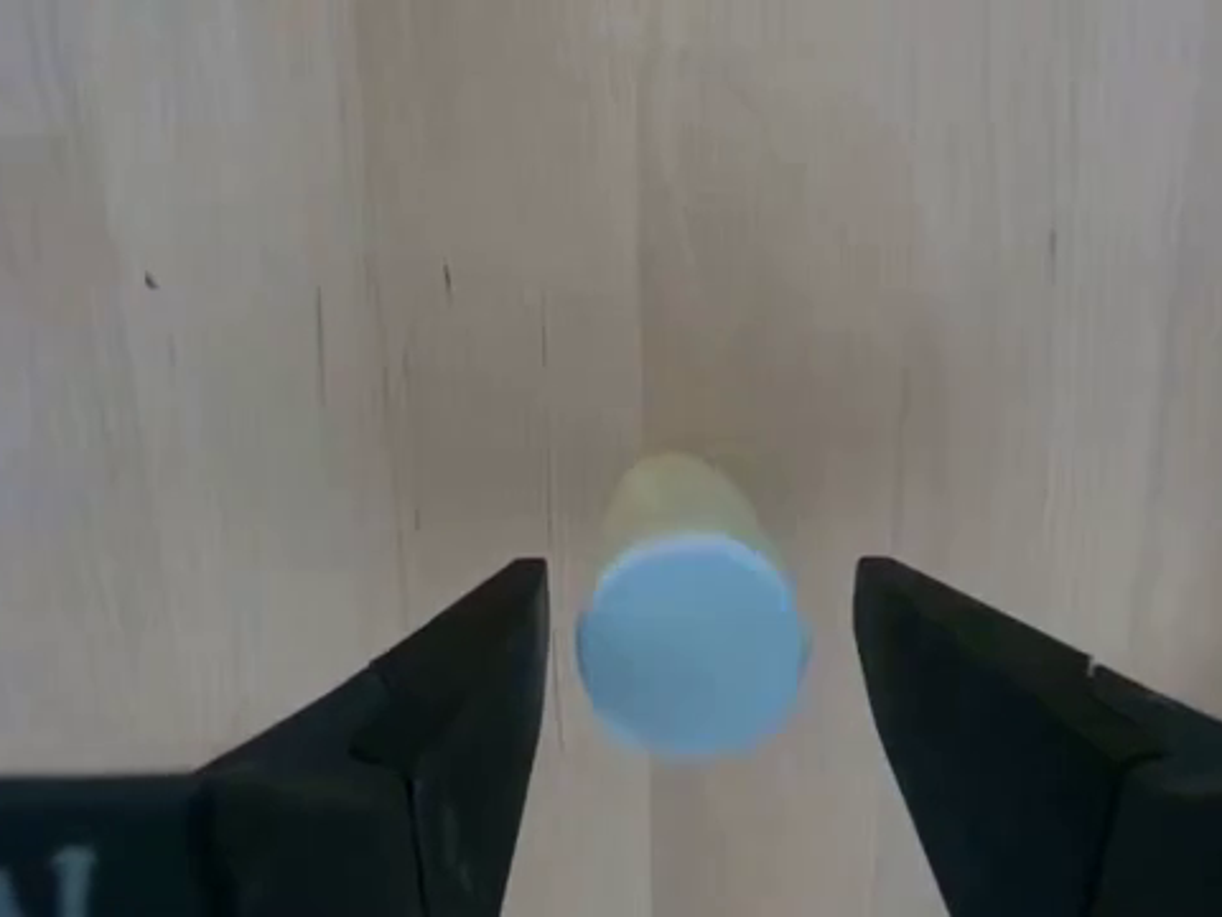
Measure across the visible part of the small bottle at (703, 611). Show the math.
True size ≈ 2.6 cm
Edge pixels: (595, 583), (804, 639)
Size in the image = sqrt((804 - 595)^2 + (639 - 583)^2) = 216 px
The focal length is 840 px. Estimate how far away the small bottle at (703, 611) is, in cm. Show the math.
Distance from the camera = focal length * true size / size in the image = 840 * 2.6 / 216 = 10.1 cm
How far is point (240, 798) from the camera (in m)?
0.036
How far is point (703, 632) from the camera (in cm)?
9.9
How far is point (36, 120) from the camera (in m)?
0.143
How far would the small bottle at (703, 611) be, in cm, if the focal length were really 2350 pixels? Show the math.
Distance from the camera = focal length * true size / size in the image = 2350 * 2.6 / 216 = 28.3 cm
